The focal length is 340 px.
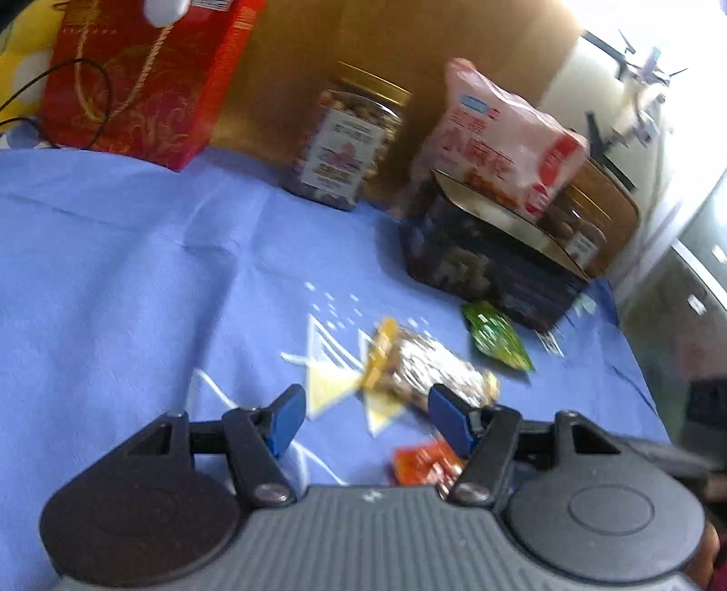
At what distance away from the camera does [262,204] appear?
290 mm

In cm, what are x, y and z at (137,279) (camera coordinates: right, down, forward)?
(-13.7, -1.9, 16.4)

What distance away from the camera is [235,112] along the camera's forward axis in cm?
34.1

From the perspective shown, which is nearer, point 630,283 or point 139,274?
point 139,274

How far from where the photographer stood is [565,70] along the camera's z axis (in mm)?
343

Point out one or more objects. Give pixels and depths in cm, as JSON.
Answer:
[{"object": "red carton", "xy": [136, 82], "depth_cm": 19.6}, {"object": "nut jar", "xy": [345, 136], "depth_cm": 31.0}, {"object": "pink bag", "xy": [500, 136], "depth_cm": 35.4}]

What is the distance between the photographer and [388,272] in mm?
305

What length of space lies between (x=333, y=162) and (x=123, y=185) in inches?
8.21

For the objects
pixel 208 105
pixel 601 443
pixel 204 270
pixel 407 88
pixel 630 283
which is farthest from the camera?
pixel 630 283

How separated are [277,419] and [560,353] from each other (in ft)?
1.179

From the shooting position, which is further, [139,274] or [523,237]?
[523,237]

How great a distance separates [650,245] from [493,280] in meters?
0.538

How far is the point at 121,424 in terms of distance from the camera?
4.35 inches

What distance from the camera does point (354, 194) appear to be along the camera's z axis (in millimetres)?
361

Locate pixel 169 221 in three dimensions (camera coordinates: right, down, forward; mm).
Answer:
(-148, -66, 209)

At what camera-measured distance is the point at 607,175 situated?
457mm

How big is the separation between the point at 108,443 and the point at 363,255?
0.831ft

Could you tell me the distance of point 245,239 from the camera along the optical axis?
0.776ft
